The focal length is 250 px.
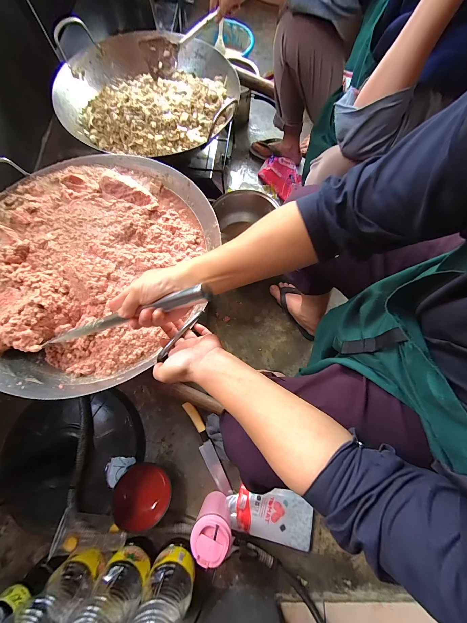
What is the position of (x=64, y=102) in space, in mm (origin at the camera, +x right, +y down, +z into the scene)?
(-503, -619, 732)

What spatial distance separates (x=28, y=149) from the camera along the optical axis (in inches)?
42.41

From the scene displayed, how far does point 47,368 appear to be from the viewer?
536 mm

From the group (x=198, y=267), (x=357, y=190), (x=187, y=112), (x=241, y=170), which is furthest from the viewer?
(x=241, y=170)

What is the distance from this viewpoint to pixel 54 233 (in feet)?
1.945

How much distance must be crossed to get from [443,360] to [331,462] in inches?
5.89

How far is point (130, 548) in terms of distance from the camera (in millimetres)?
600

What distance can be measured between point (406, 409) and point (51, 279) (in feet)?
2.288

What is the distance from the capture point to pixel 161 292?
323 millimetres

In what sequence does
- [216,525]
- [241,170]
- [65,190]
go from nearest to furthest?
[216,525], [65,190], [241,170]

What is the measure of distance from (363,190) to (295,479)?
0.301 meters

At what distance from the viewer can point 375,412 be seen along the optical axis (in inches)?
13.00

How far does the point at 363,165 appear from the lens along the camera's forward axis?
259 mm

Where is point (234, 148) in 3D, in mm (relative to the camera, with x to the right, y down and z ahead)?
(5, -693, 1048)

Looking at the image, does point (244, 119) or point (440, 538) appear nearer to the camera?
point (440, 538)

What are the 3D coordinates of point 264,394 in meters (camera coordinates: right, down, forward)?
(0.037, 0.099, 0.296)

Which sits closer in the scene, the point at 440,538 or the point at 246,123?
the point at 440,538

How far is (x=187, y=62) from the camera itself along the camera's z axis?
0.870 m

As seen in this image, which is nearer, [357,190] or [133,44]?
[357,190]

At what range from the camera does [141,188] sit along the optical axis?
638mm

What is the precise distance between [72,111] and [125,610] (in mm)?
1301

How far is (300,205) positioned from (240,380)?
225 millimetres

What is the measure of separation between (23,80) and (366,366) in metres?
1.565
